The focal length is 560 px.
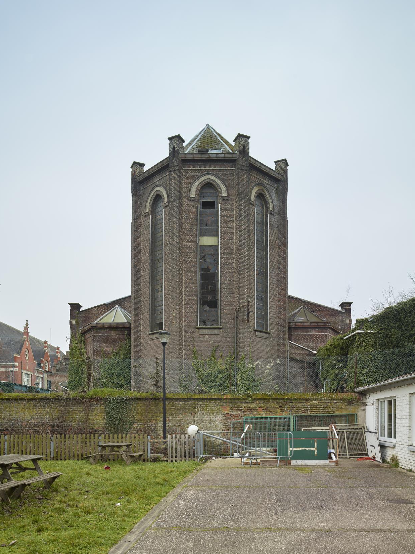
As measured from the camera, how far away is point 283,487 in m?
12.3

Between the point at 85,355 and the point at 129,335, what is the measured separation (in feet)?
11.1

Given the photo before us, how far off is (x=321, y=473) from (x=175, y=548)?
28.1ft

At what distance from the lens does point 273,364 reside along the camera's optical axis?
27930 mm

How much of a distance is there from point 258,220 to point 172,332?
25.5ft

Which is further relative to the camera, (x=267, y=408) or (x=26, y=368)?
(x=26, y=368)

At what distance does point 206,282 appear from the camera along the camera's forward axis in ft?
94.9

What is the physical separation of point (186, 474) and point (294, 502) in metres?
5.17

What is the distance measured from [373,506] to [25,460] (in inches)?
262

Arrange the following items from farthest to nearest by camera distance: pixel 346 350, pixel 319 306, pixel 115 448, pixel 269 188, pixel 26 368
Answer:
pixel 26 368, pixel 319 306, pixel 269 188, pixel 346 350, pixel 115 448

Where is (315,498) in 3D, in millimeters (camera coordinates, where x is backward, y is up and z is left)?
(-10877, -4316, -2109)

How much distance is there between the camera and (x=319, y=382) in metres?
26.7

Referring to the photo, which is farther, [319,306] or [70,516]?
[319,306]

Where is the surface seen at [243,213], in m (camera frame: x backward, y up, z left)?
(-29.05, 3.30, -1.85)

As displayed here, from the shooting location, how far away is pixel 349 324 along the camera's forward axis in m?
38.3

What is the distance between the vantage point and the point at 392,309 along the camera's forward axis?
23711 millimetres

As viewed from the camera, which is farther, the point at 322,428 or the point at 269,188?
the point at 269,188

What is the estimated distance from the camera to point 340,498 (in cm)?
1082

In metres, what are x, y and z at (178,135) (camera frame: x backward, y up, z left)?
(-29.62, 7.43, 1.55)

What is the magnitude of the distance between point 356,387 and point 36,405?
1253 cm

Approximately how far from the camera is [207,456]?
19301 mm

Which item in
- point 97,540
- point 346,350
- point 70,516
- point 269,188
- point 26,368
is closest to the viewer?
point 97,540

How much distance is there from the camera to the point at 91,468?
15.6 metres
